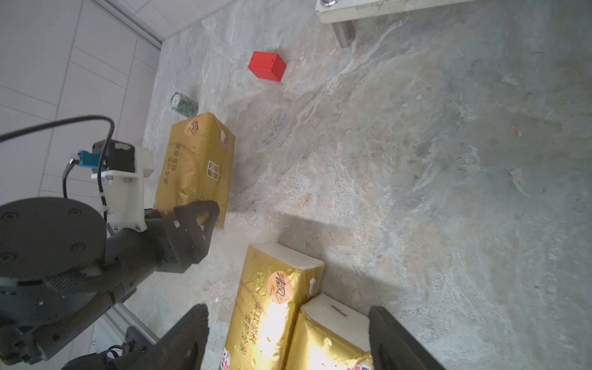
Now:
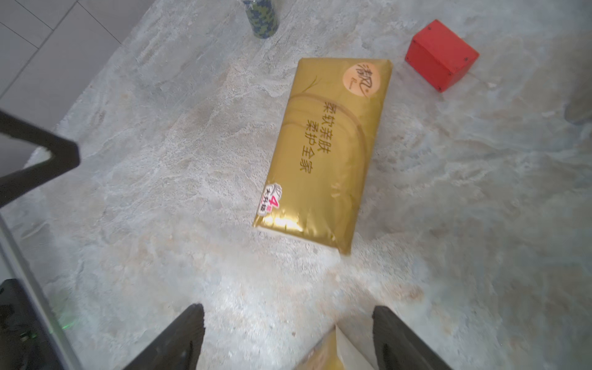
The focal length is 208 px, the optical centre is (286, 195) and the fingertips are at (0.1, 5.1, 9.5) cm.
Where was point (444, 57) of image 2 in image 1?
[264, 66]
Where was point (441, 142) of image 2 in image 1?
[290, 107]
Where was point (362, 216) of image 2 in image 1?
[269, 175]
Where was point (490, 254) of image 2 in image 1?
[334, 148]
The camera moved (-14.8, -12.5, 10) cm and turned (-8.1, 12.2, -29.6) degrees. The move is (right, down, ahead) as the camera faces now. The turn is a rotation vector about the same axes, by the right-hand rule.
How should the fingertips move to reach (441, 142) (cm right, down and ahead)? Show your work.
In image 1: (290, 107)
Lens distortion: small
Corrected for the turn = (290, 107) rotated by (8.1, -12.2, 29.6) degrees = (300, 75)
Shift in x = 300 - 441 = -141 px
Pixels from centre = 300 - 286 = 14 px
Depth = (focal length * move right - pixels from centre * move ahead) / shift = (208 * (-14.8) - 14 * 10) / (-141) = (-3078.4 - 140) / (-141) = -3218.4 / (-141) = 22.8 cm
Right of the camera ≈ 17.0 cm
Down from the camera ≈ -5.4 cm
Offset = (right, down, depth) - fingertips = (17.0, -5.4, 22.8) - (0.1, 5.1, 9.5) = (16.9, -10.5, 13.3) cm
Would closing now pinch that exact spot? no
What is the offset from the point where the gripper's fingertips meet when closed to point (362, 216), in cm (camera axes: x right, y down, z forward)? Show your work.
In image 1: (269, 175)
Lens distortion: small
Corrected for the turn = (269, 175) rotated by (8.1, -12.2, 29.6) degrees = (245, 127)
Shift in x = 245 - 362 = -117 px
Pixels from centre = 245 - 286 = -41 px
Depth = (focal length * move right - pixels from centre * move ahead) / shift = (208 * (-14.8) - (-41) * 10) / (-117) = (-3078.4 - (-410)) / (-117) = -2668.4 / (-117) = 22.8 cm
Right of the camera = (x - centre x) * depth / focal length = (362 - 286) * 22.8 / 208 = 8.3 cm
Down from the camera = (y - centre y) * depth / focal length = (216 - 195) * 22.8 / 208 = 2.3 cm
Offset = (right, down, depth) - fingertips = (8.3, 2.3, 22.8) - (0.1, 5.1, 9.5) = (8.2, -2.8, 13.3) cm
Would closing now pinch that exact spot? no
